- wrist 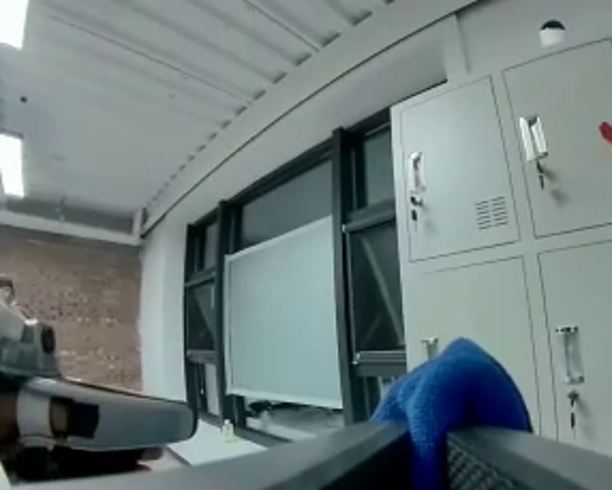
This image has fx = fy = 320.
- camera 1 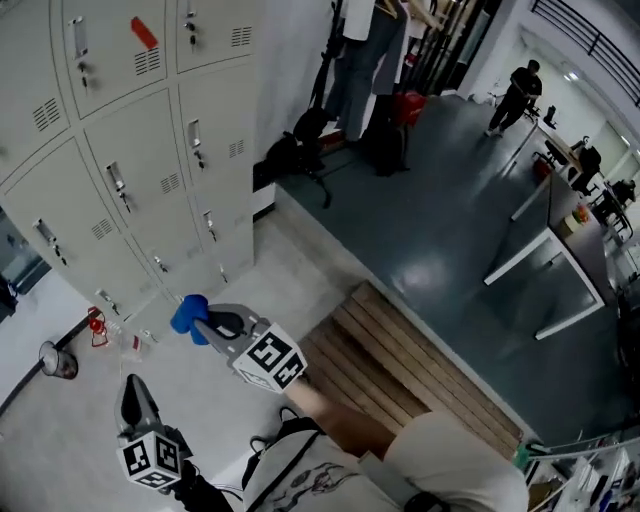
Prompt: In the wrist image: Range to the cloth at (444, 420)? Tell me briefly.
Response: Estimated at 0.3 feet.

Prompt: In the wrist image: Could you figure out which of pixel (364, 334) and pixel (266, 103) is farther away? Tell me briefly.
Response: The farther one is pixel (266, 103).

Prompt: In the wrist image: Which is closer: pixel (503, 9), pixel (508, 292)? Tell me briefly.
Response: The closer one is pixel (508, 292).

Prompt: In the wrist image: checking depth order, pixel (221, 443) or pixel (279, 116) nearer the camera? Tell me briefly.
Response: Should be pixel (279, 116).

